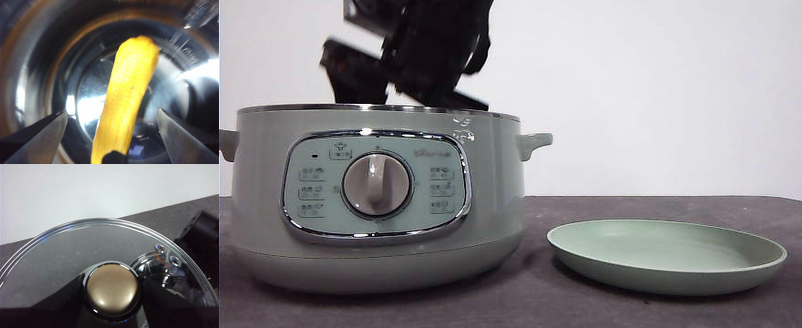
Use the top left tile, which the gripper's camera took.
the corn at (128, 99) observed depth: 12.6cm.
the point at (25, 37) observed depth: 13.3cm.
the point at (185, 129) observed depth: 9.4cm.
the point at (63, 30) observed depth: 14.8cm.
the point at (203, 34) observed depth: 13.4cm.
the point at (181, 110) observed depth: 16.8cm.
